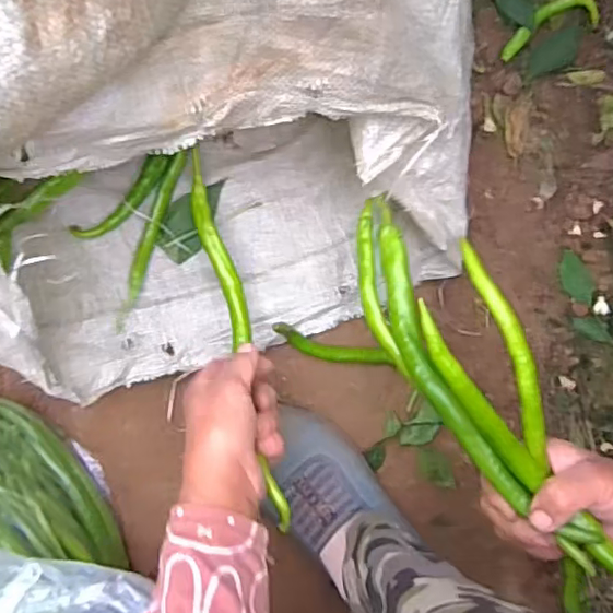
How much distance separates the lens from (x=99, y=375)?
49.8cm

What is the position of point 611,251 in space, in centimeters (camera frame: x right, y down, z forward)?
(30.9, -5.6, 66.0)

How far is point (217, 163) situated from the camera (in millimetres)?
537

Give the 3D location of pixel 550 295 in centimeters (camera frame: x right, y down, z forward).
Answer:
(24.1, -1.1, 64.2)

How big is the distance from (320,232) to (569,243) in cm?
26.9

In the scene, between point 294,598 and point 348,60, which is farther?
point 294,598

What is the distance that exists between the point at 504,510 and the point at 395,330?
13.6cm

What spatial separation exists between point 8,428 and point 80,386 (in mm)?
78

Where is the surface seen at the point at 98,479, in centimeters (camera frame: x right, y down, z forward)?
(-17.9, 14.9, 55.9)

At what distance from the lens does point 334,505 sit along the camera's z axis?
19.98 inches

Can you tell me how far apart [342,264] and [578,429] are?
310mm

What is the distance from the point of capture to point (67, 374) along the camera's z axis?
484 millimetres

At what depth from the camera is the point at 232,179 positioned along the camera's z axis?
0.538 metres

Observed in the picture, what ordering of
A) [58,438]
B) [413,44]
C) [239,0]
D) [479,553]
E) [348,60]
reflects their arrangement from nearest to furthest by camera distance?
[239,0], [348,60], [413,44], [58,438], [479,553]

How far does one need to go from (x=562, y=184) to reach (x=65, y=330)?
484 mm

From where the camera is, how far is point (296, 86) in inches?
16.34

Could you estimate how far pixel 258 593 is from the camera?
0.367 meters

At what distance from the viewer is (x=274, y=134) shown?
0.545m

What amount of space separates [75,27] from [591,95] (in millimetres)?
526

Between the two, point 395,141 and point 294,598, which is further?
point 294,598

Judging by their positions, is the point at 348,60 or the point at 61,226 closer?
the point at 348,60

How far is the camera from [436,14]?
17.47 inches

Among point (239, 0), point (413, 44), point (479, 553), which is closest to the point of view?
point (239, 0)
